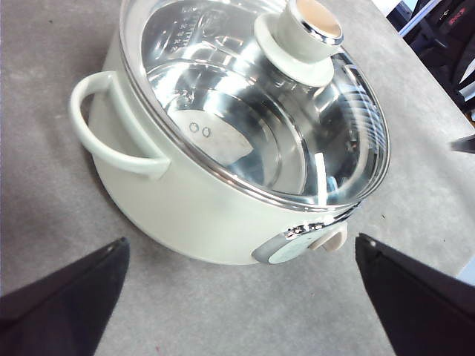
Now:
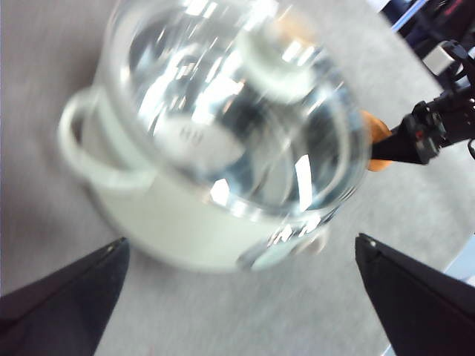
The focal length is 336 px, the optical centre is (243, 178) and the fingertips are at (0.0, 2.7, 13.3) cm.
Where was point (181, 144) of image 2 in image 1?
[192, 135]
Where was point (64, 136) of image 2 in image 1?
[75, 112]
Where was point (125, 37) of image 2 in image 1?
[140, 19]
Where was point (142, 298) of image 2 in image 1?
[149, 291]
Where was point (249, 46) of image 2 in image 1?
[268, 31]
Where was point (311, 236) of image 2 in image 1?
[333, 230]
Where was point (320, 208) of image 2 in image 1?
[341, 203]
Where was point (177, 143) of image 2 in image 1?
[188, 133]
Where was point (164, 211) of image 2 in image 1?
[178, 199]
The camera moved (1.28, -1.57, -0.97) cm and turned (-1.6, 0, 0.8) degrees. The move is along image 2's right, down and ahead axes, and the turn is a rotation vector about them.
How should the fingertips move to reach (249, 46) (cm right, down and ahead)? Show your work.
Match in image 1: (268, 31)
Lens distortion: small
Without the rotation = (268, 31) rotated by (1.6, 0, -0.8) degrees = (266, 19)
Parallax in y = 19 - 46 = -27 px
Pixels from centre = 19 - 178 = -159 px
Depth = (focal length * move down - pixels from centre * move ahead) / parallax = (336 * (-1.57) - (-159) * (-0.97)) / (-27) = (-527.52 - 154.23) / (-27) = -681.75 / (-27) = 25.2 cm
Right of the camera = (x - centre x) * depth / focal length = (249 - 243) * 25.2 / 336 = 0.4 cm
Down from the camera = (y - centre y) * depth / focal length = (46 - 178) * 25.2 / 336 = -9.9 cm
From the fingertips = (right, down, depth) - fingertips = (0.4, -9.9, 25.2) - (0.0, 2.7, 13.3) = (0.4, -12.6, 11.9) cm
If I closed now, would that point be between the fingertips? no
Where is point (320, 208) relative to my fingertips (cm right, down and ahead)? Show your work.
Match in image 1: (341, 203)
Lens distortion: small
Without the rotation = (341, 203) rotated by (1.6, 0, -0.8) degrees = (341, 192)
Parallax in x = 341 - 320 = 21 px
Pixels from centre = 341 - 243 = 98 px
Depth = (focal length * move right - pixels from centre * move ahead) / parallax = (336 * 1.28 - 98 * (-0.97)) / 21 = (430.08 - (-95.06)) / 21 = 525.14 / 21 = 25.0 cm
Right of the camera = (x - centre x) * depth / focal length = (320 - 243) * 25.0 / 336 = 5.7 cm
Down from the camera = (y - centre y) * depth / focal length = (208 - 178) * 25.0 / 336 = 2.2 cm
From the fingertips = (right, down, depth) - fingertips = (5.7, 2.2, 25.0) - (0.0, 2.7, 13.3) = (5.7, -0.5, 11.7) cm
If I closed now, would that point be between the fingertips? no
